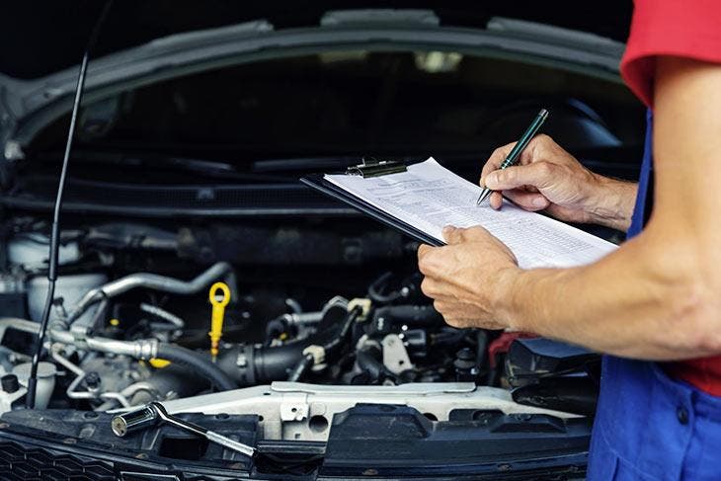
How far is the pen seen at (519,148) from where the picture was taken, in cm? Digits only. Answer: 144.1
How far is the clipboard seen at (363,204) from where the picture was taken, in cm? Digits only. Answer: 133.7
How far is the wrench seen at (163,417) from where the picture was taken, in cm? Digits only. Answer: 149.1
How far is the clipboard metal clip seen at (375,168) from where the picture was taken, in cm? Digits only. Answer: 145.2
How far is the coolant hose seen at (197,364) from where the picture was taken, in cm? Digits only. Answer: 166.7
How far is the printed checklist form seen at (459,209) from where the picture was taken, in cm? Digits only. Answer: 138.3
